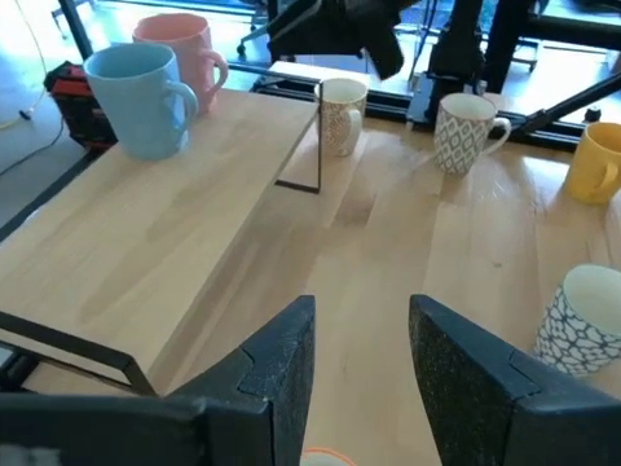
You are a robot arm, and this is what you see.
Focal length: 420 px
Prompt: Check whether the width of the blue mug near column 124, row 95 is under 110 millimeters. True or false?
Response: True

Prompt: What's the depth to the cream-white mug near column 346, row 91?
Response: I'd estimate 669 millimeters.

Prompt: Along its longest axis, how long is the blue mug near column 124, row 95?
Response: Around 125 millimeters, longest side.

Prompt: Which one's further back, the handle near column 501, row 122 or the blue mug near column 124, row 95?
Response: I think the handle.

